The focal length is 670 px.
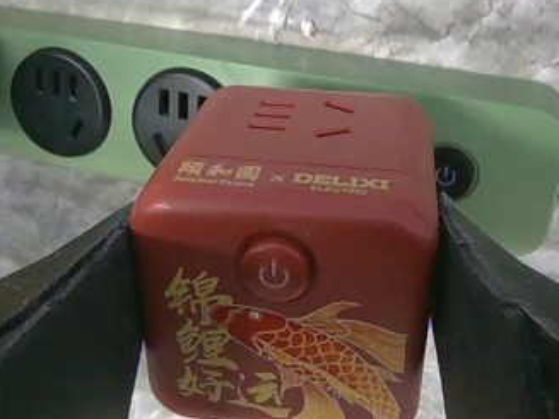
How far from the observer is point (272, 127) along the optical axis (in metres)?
0.143

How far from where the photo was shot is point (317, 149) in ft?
0.438

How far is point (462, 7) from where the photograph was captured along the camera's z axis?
0.196 m

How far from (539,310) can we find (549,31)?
0.132 meters

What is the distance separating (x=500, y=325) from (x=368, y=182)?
42 mm

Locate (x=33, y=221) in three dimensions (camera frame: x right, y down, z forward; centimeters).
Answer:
(-10.1, 0.4, 28.4)

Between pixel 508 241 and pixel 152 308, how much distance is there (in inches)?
4.25

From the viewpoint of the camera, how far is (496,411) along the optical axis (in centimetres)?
9.2

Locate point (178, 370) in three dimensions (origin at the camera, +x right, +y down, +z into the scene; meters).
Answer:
(-0.020, 0.032, 0.139)

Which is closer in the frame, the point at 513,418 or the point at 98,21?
the point at 513,418

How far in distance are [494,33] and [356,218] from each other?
0.109 m

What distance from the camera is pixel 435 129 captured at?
0.608 feet

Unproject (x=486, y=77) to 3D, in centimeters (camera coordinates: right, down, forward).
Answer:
(6.2, -4.0, 19.8)

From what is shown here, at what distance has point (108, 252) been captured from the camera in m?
0.120

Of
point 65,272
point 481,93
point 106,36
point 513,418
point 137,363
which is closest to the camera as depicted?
point 513,418

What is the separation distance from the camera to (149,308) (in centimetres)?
13.4

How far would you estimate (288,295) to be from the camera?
0.125m

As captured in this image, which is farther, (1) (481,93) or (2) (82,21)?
(2) (82,21)

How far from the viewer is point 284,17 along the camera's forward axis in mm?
215

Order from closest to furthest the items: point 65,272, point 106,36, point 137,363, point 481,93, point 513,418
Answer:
point 513,418 < point 65,272 < point 137,363 < point 481,93 < point 106,36

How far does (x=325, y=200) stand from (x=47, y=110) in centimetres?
13.6

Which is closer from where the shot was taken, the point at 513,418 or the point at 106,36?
the point at 513,418
